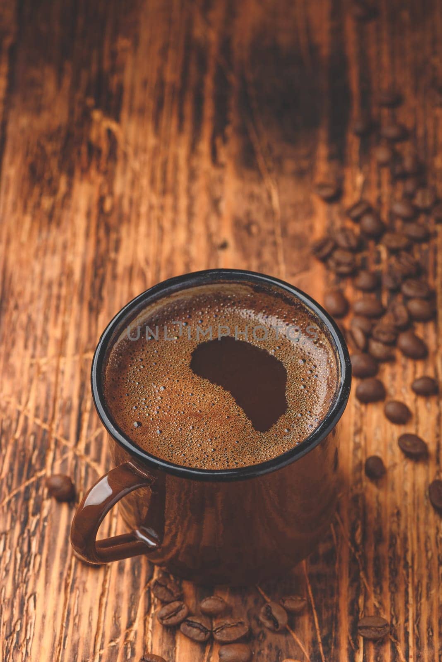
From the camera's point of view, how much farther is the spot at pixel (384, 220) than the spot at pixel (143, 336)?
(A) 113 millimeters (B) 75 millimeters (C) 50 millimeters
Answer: (A) 113 millimeters
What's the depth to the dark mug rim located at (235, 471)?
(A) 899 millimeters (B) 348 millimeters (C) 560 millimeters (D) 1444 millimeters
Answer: (B) 348 millimeters
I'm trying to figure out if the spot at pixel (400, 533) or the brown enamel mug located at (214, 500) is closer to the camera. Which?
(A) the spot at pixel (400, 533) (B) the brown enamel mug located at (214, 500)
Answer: (B) the brown enamel mug located at (214, 500)
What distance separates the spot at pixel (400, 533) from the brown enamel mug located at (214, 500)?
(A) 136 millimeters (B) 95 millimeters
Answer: (B) 95 millimeters
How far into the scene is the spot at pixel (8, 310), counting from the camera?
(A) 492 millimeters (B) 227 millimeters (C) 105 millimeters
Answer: (A) 492 millimeters
